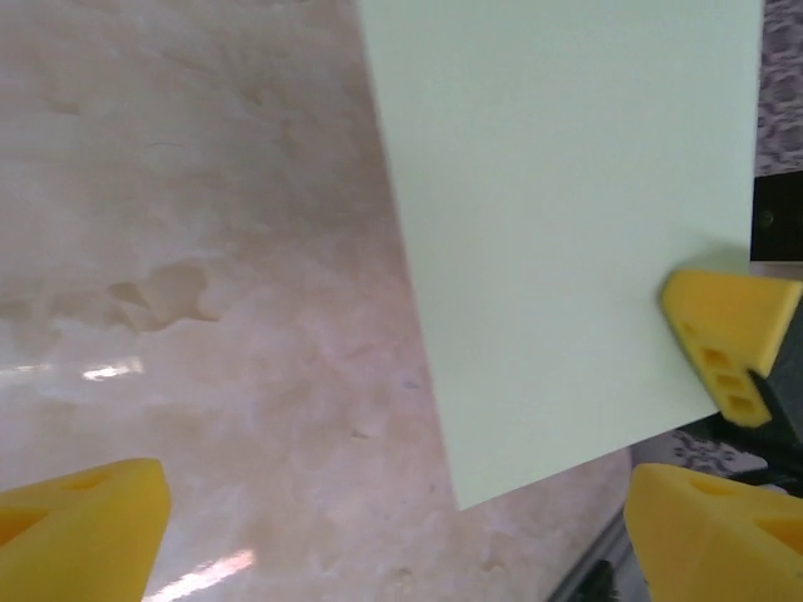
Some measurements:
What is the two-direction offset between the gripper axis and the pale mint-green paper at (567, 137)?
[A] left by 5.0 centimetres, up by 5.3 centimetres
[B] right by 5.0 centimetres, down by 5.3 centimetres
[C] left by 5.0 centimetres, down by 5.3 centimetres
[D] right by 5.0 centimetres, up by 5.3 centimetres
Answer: D
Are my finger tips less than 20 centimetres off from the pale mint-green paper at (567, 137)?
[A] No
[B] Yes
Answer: B
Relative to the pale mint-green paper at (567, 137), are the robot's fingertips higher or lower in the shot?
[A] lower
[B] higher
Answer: A
